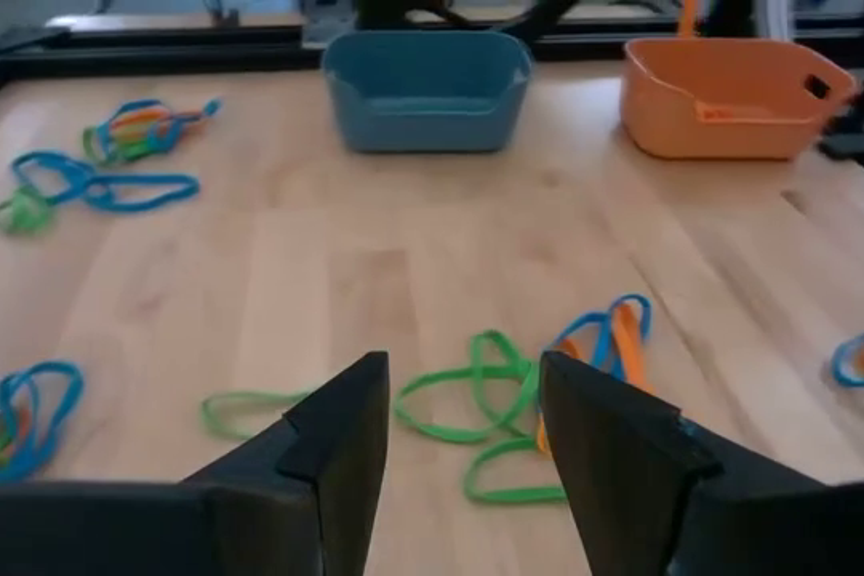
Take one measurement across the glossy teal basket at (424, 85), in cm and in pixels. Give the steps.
Real span: about 14.1 cm
Edge pixels: (330, 91), (525, 91)
Span in pixels = 525 - 330 = 195 px
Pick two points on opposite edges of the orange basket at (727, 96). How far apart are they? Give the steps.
Real span: about 15.2 cm
Edge pixels: (626, 57), (815, 137)
Span in pixels = sqrt((815 - 626)^2 + (137 - 57)^2) = 205 px
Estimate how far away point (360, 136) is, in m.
0.388
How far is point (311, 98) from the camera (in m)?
0.467
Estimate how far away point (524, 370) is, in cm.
25.6
